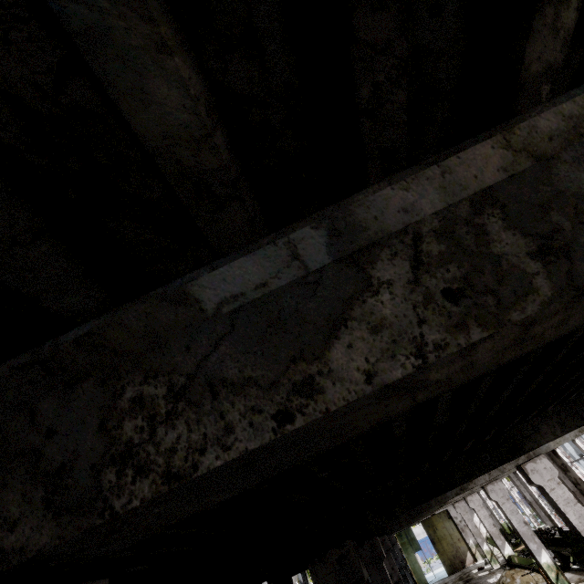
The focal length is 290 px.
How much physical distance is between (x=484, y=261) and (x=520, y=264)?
74 mm

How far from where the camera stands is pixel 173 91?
625 mm

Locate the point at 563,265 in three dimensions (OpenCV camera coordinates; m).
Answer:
(0.61, -0.06, 0.65)

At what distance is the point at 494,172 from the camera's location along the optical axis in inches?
29.1

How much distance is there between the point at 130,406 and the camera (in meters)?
0.70

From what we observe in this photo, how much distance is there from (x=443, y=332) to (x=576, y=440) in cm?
1667

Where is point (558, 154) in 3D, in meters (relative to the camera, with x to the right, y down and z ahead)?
(0.68, -0.35, 0.74)

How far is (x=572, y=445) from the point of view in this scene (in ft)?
90.2

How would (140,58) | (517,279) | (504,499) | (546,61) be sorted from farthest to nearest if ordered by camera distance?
(504,499), (546,61), (517,279), (140,58)

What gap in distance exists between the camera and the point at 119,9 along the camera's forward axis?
0.52m

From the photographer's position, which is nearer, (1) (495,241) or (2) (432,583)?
(1) (495,241)

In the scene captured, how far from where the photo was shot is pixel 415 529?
4700 cm

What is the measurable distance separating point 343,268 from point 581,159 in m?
0.65

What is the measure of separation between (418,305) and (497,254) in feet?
0.74

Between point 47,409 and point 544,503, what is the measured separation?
24.8 meters

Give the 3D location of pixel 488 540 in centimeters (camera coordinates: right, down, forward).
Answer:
(1407, 1779, 2089)

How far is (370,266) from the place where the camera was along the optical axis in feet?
2.36

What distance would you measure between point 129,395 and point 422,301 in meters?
0.73

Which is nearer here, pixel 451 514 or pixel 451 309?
pixel 451 309

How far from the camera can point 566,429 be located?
5113 millimetres

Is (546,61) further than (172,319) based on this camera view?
Yes

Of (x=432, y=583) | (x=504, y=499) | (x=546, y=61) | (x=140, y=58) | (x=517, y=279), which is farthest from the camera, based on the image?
(x=432, y=583)

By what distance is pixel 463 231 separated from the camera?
71 cm
